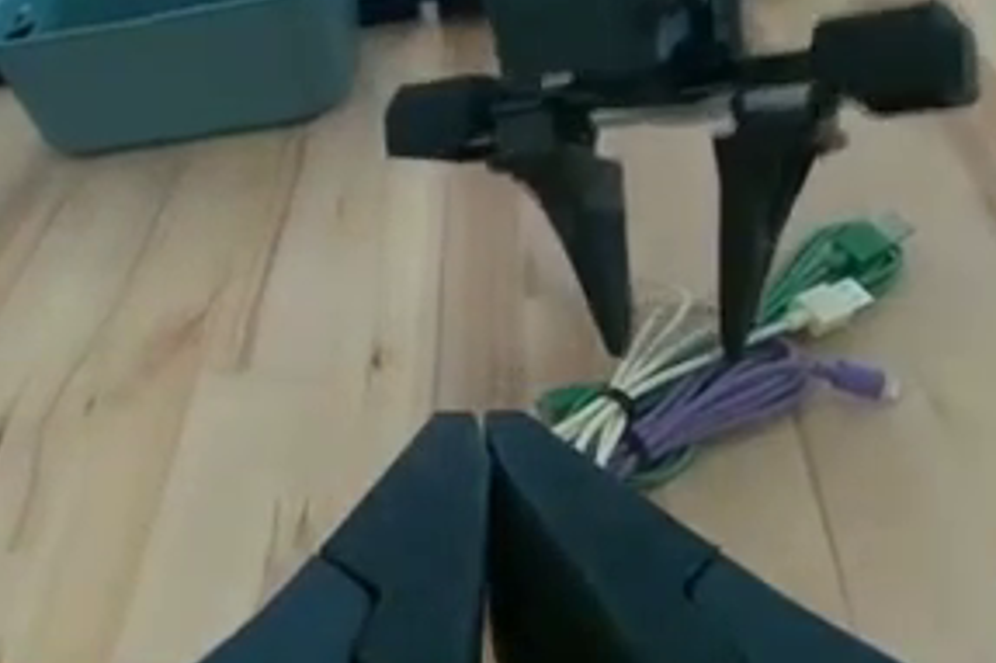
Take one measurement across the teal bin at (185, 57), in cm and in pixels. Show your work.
Actual span ≈ 19.7 cm
Edges: (6, 75), (352, 0)
Span in the image = √((352 - 6)² + (75 - 0)²) = 354 px
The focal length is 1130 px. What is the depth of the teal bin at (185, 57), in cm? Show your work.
Depth = focal length × actual span / span in the image = 1130 × 19.7 / 354 = 62.9 cm
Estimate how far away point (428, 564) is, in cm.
7.3
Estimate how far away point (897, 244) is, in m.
0.432
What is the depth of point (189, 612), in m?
0.369
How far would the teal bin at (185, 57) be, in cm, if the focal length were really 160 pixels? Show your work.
Depth = focal length × actual span / span in the image = 160 × 19.7 / 354 = 8.9 cm
